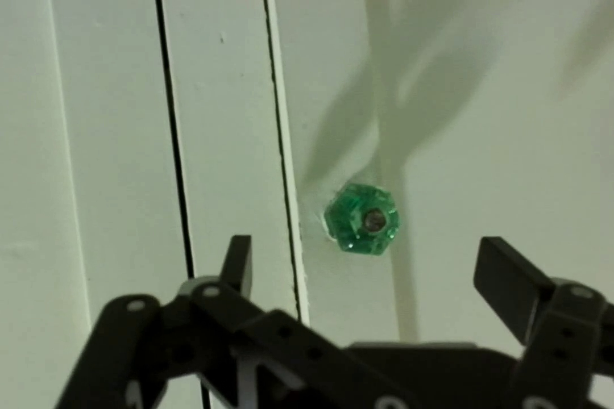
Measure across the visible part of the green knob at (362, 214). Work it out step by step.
Real span ≈ 2.8 cm
Opposite edges: (357, 253), (366, 185)
Span in pixels = sqrt((366 - 357)^2 + (253 - 185)^2) = 69 px
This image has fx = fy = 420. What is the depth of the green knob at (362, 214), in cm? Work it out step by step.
Depth = focal length * real span / span in pixels = 420 * 2.8 / 69 = 17.0 cm
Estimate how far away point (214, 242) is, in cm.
18.4
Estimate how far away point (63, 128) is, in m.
0.17
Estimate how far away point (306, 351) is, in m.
0.09
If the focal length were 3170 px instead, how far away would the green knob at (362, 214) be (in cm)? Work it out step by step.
Depth = focal length * real span / span in pixels = 3170 * 2.8 / 69 = 128.6 cm
